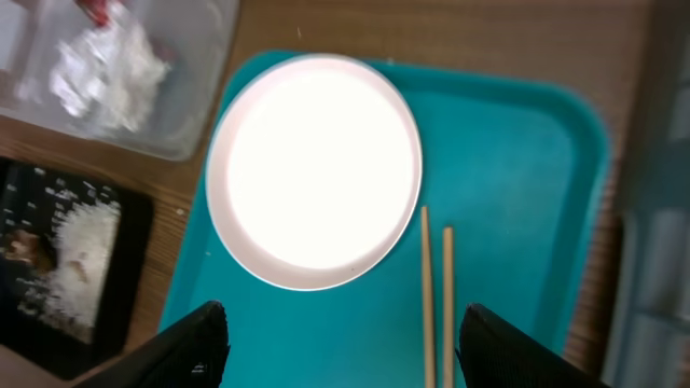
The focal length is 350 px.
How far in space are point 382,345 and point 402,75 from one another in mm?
194

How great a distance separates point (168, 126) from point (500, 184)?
0.292 m

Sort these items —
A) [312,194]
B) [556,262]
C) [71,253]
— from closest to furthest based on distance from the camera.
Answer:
[556,262]
[312,194]
[71,253]

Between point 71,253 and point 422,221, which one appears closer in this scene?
point 422,221

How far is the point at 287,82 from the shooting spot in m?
0.291

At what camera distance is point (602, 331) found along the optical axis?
8.29 inches

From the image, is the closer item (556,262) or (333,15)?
(556,262)

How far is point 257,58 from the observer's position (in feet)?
1.001

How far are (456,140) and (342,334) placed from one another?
0.159 meters

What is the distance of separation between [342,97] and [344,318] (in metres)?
0.167

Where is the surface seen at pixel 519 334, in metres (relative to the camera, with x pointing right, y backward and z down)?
(0.037, -0.073, 0.030)

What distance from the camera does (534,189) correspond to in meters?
0.231

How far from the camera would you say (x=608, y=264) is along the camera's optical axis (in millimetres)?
214

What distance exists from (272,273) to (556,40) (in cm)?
26.6

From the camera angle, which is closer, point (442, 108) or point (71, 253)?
point (442, 108)

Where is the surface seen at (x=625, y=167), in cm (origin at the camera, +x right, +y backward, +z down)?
(17.9, -21.9, -1.6)

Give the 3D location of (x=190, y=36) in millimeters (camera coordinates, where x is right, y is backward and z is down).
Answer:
(-146, -335, -151)

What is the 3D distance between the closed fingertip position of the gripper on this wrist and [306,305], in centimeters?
16.9

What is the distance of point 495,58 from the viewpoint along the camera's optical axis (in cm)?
25.2

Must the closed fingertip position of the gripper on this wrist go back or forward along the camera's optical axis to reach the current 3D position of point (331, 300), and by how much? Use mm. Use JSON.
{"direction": "forward", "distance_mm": 157}

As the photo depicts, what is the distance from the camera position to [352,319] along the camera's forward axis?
245 mm

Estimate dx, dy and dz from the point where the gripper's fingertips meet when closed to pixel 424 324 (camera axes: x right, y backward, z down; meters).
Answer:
(0.056, -0.142, 0.055)

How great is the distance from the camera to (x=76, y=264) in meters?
0.341

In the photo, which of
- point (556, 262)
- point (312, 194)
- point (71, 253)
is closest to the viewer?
point (556, 262)

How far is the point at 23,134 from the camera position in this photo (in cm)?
39.7

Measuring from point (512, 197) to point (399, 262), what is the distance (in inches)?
3.46

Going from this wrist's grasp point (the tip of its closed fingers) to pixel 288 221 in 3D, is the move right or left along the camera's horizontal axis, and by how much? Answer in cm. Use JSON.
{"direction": "left", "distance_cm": 4.3}
